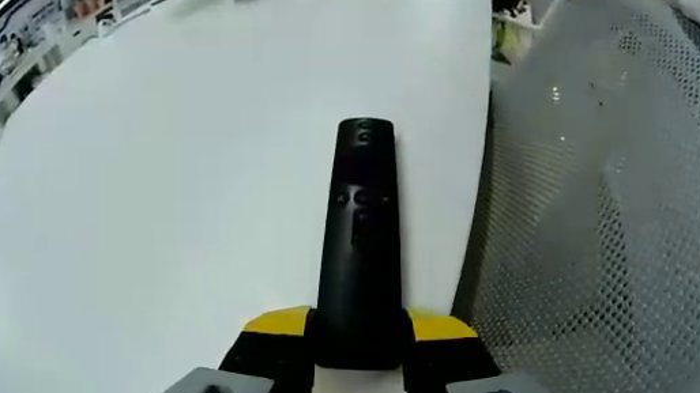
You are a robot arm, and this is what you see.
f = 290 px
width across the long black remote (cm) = 3.4
